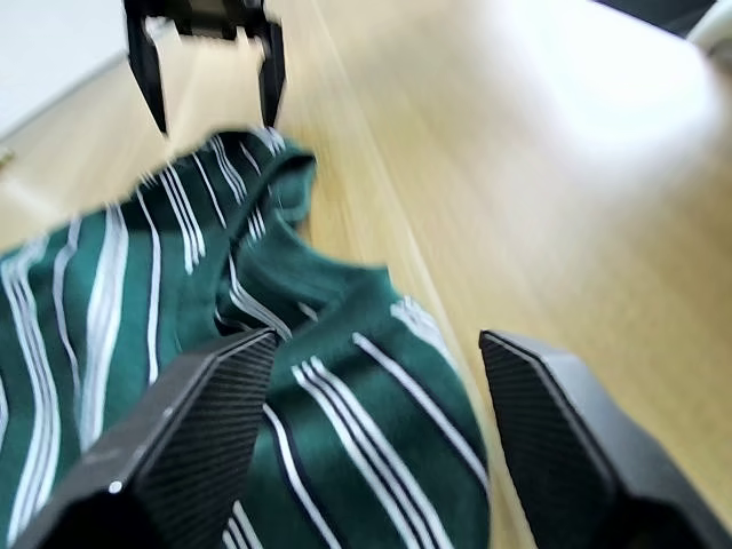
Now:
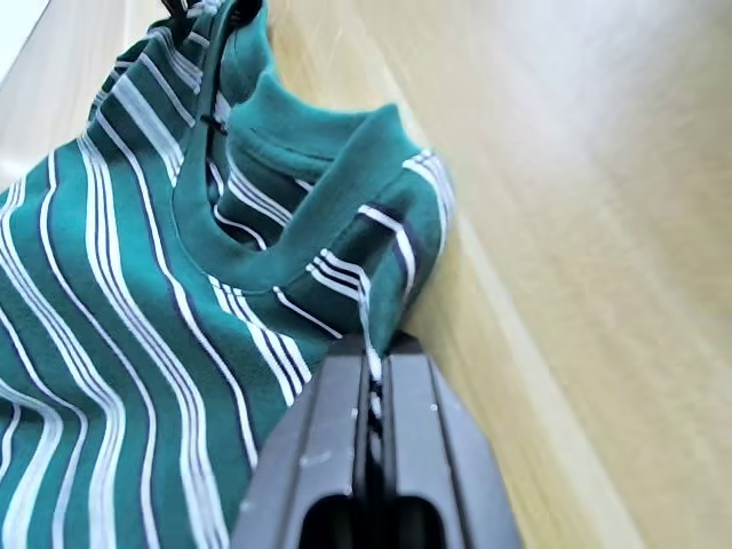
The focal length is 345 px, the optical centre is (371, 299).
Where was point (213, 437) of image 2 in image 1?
out of view
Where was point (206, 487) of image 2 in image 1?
out of view
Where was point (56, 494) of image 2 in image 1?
out of view
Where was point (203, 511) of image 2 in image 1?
out of view
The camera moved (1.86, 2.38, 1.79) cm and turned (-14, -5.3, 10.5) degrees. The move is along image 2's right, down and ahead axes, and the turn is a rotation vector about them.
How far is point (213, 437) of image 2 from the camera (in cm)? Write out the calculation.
Same point in image 1: out of view, so can't triangulate
Estimated depth ≈ 10.3 cm
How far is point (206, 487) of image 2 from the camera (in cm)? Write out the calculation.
Same point in image 1: out of view, so can't triangulate
Estimated depth ≈ 9.9 cm
